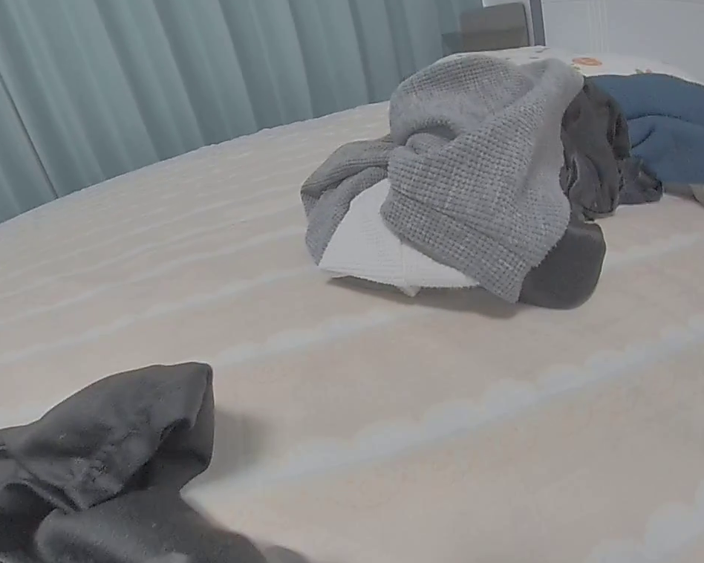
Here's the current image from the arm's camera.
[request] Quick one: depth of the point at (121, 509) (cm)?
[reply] 9.3cm
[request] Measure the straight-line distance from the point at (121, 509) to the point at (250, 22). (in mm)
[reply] 1416mm
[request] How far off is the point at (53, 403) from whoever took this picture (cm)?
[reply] 16.8cm
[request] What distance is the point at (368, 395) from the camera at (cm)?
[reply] 16.6cm
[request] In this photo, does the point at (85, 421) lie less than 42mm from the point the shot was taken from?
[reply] no
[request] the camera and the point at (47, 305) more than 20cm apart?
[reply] yes
